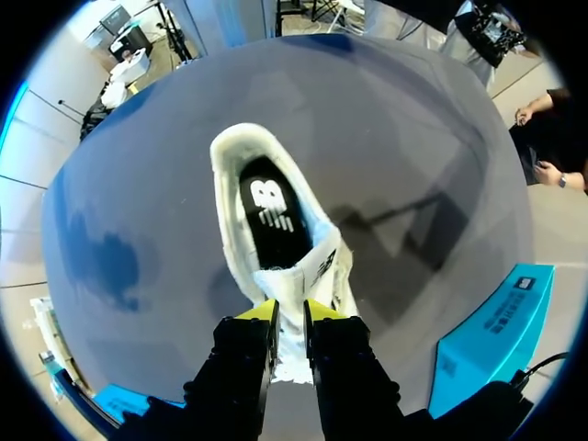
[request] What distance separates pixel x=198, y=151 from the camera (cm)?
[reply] I'd estimate 23.7 cm.
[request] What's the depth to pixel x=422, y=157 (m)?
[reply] Pixel x=422, y=157 sits about 0.239 m away.
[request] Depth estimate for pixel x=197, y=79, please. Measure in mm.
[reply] Maybe 247 mm.
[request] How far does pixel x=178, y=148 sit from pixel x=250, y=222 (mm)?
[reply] ~173 mm
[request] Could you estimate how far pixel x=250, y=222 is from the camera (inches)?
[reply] The camera is 7.7 in from pixel x=250, y=222.
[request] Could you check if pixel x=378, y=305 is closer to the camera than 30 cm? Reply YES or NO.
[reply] YES
